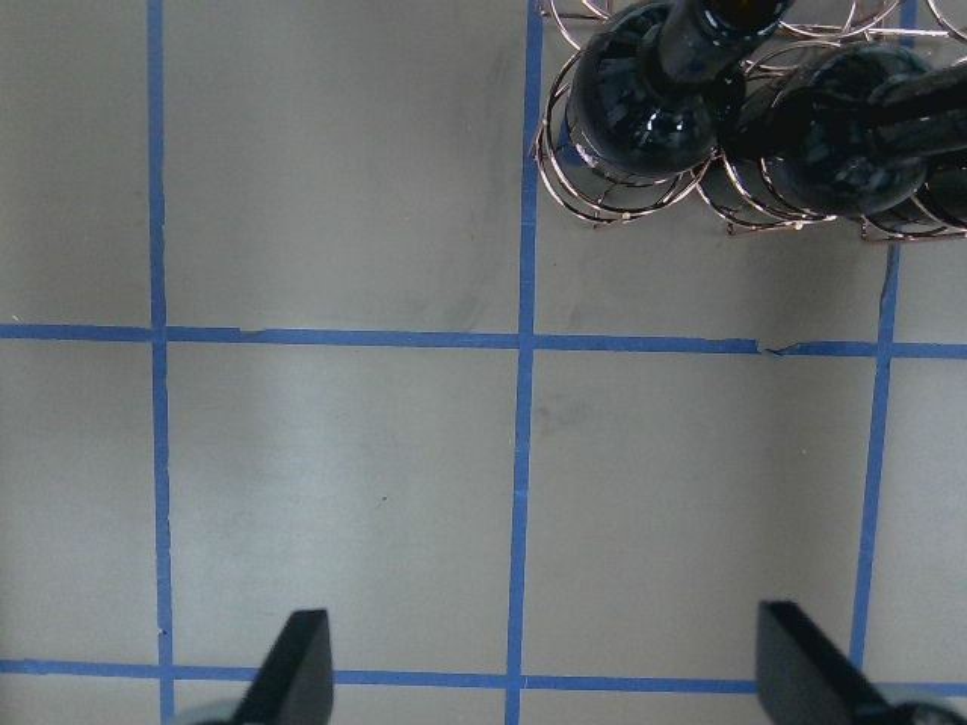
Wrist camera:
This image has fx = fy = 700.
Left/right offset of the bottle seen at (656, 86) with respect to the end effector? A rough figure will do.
Right 2 inches
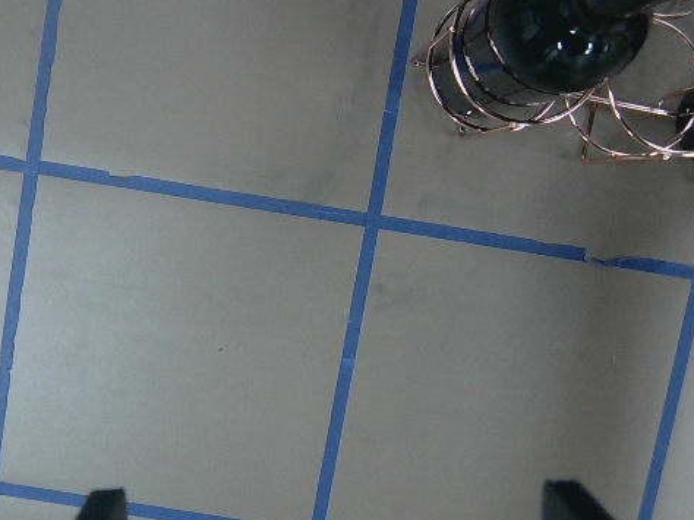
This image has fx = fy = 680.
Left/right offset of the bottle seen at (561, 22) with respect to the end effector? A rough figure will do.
Right 4 inches
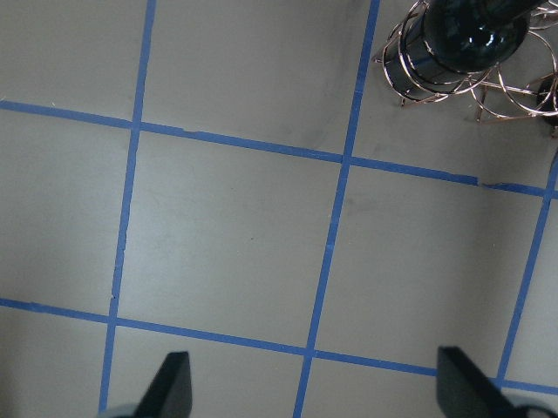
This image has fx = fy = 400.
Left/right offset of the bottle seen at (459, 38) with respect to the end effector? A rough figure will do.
Right 5 inches
